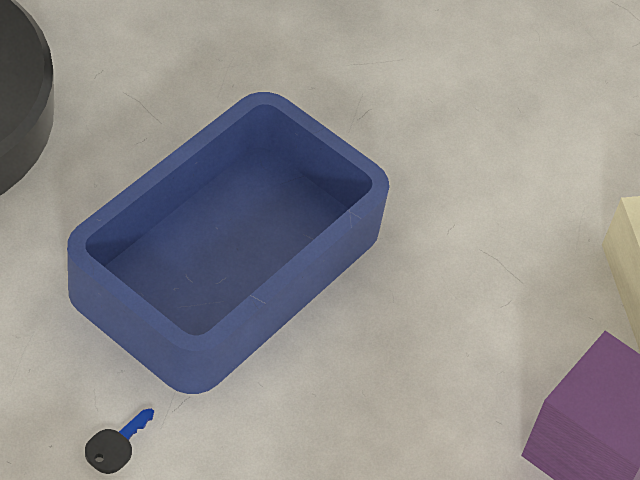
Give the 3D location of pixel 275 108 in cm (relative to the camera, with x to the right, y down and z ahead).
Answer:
(-2.1, -6.2, 77.3)

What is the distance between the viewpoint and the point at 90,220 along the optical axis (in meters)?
0.721

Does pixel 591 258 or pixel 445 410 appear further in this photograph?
pixel 591 258

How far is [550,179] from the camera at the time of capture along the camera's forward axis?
31.91 inches

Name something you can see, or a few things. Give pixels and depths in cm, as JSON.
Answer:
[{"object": "key", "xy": [115, 444], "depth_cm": 69.2}]

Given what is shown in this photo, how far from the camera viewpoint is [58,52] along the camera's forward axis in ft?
2.708

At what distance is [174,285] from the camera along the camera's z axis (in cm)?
74.4

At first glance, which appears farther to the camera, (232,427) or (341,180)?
(341,180)

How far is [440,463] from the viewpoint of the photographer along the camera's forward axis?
2.320ft

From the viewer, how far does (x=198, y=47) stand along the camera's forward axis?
83.8cm

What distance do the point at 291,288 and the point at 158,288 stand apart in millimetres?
65

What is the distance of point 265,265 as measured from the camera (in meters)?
0.756

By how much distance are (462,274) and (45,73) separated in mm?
219

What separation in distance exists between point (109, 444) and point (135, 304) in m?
0.060

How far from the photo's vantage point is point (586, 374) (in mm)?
686

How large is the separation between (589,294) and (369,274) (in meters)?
0.105

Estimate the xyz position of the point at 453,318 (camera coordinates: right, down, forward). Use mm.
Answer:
(62, 36, 754)
